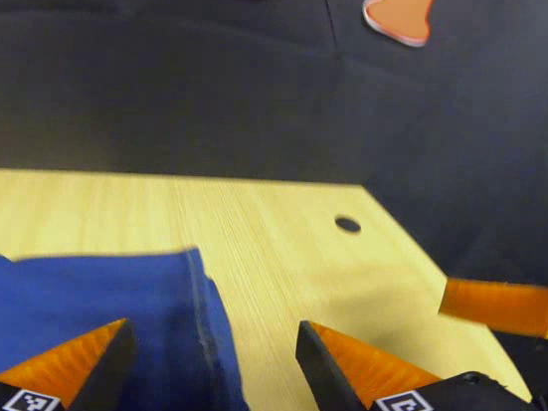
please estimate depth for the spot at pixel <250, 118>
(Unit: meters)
0.487 meters.

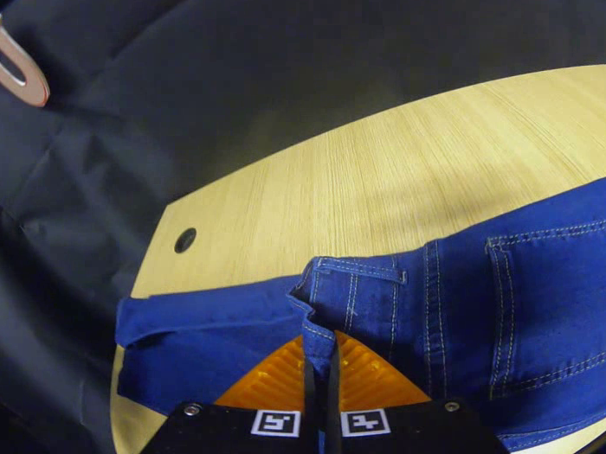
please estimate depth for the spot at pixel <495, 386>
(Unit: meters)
0.090 meters.

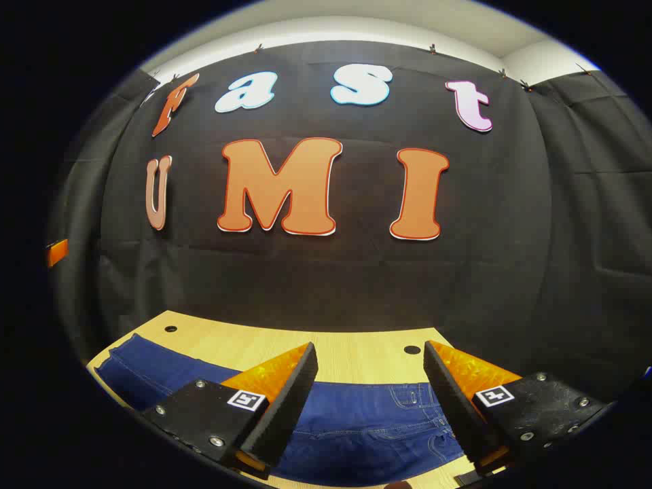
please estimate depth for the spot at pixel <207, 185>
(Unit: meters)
0.537 meters.

